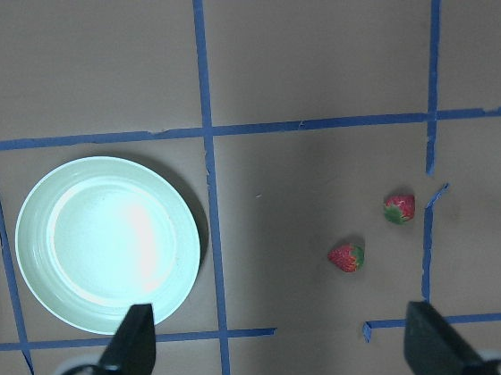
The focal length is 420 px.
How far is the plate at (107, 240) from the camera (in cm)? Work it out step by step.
Real span ≈ 19.6 cm
Edges: (18, 264), (194, 223)
Apparent span = √((194 − 18)² + (264 − 223)²) = 181 px
Depth = focal length × real span / apparent span = 420 × 19.6 / 181 = 45.5 cm
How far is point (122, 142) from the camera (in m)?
0.448
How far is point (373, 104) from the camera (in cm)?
44.0
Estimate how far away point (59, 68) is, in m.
0.431
